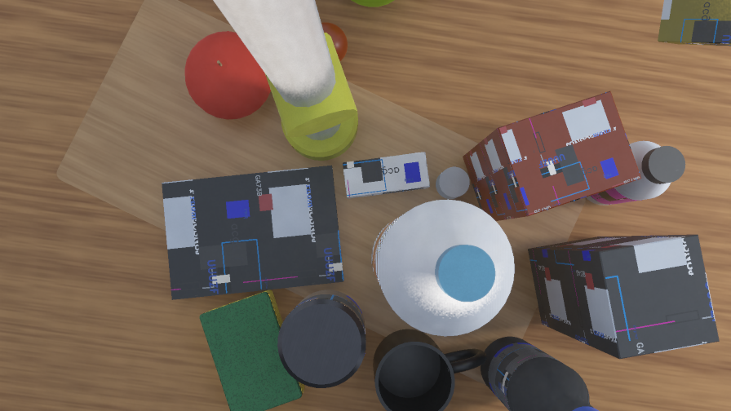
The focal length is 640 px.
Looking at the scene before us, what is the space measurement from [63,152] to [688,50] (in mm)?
649

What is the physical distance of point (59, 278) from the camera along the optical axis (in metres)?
0.642

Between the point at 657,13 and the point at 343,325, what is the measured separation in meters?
0.458

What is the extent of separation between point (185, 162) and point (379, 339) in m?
0.265

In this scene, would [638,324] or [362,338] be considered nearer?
[638,324]

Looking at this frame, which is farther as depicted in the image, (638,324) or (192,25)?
(192,25)

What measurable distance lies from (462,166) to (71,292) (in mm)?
413

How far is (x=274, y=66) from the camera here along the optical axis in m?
0.353

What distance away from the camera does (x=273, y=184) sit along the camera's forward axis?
638mm

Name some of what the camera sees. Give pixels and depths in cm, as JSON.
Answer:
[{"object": "cylinder", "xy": [452, 183], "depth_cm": 62.2}, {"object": "box", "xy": [386, 175], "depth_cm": 62.8}, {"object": "bottle", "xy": [445, 266], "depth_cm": 33.5}]

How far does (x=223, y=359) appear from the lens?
0.605 metres

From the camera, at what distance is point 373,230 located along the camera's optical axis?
647 millimetres

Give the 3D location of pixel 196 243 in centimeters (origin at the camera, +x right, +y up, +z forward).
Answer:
(-16.7, -3.8, 63.4)

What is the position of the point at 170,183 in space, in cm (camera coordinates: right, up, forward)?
(-19.4, 2.1, 63.7)

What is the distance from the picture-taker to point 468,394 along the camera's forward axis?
640 mm

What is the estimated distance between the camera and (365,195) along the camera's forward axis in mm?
630

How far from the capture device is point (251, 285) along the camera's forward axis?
632mm

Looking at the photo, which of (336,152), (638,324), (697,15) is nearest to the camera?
(638,324)
